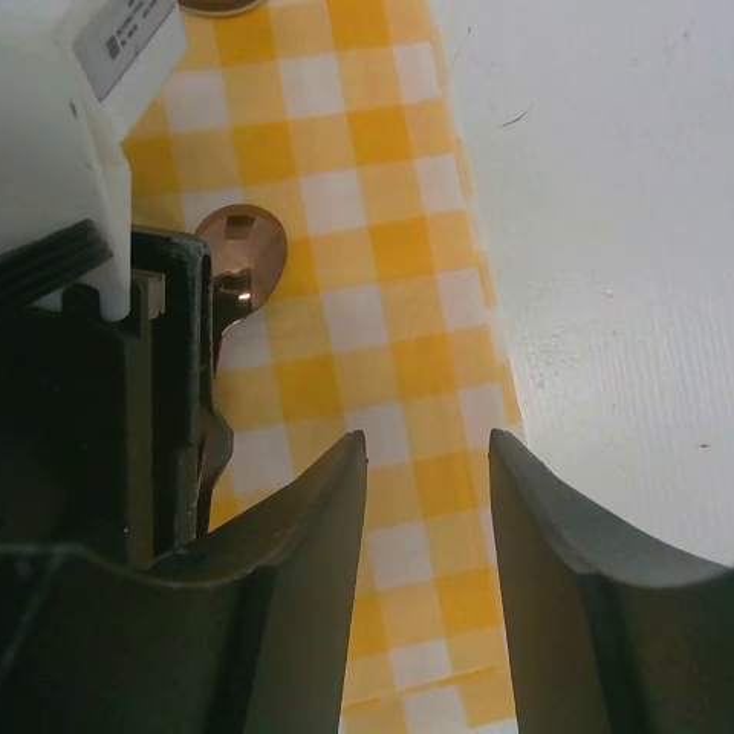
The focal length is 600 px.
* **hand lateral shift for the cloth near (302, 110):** 0.055 meters to the left
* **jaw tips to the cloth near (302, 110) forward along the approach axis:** 0.170 meters
